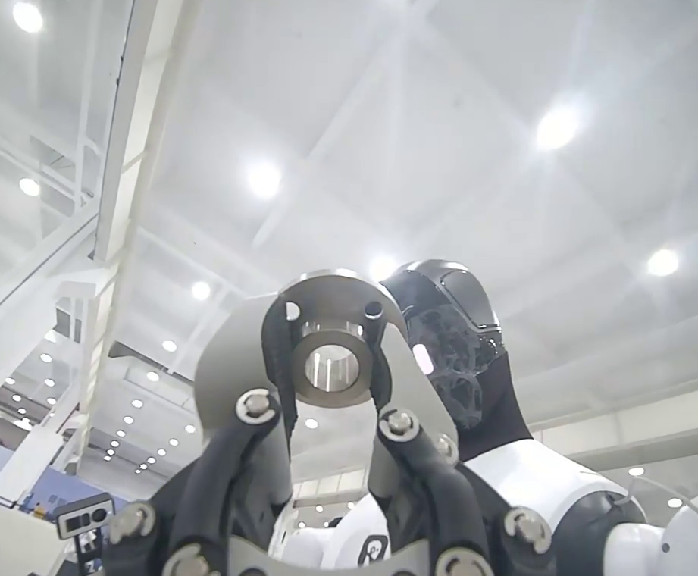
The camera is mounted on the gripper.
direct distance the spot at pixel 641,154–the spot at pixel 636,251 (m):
0.9
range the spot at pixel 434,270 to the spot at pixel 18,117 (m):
5.3
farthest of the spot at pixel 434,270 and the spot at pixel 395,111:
spot at pixel 395,111
